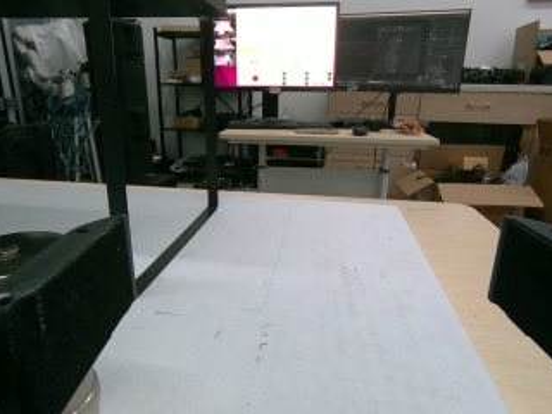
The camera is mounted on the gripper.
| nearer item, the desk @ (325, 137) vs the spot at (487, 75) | the desk @ (325, 137) |
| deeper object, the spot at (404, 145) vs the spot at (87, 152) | the spot at (87, 152) |
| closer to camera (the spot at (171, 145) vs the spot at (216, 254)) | the spot at (216, 254) |
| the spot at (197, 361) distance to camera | 19 cm |
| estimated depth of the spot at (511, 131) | 227 cm |
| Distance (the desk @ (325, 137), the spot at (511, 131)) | 159 cm |
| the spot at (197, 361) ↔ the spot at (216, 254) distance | 13 cm |
